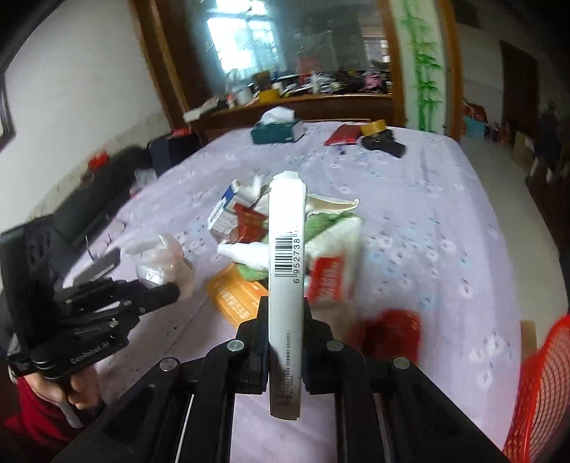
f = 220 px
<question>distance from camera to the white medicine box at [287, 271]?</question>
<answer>7.7 centimeters</answer>
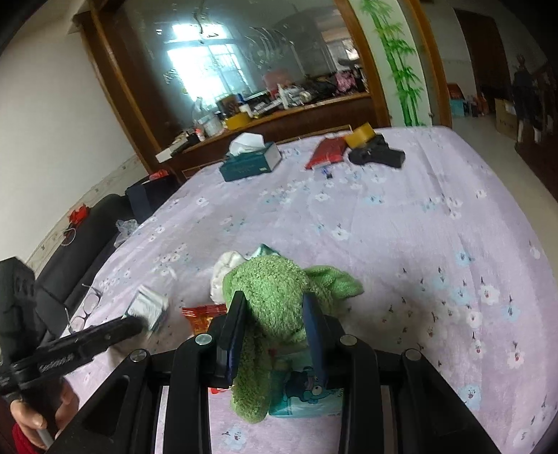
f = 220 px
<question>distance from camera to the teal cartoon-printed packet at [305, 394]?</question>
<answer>12.1 centimeters</answer>
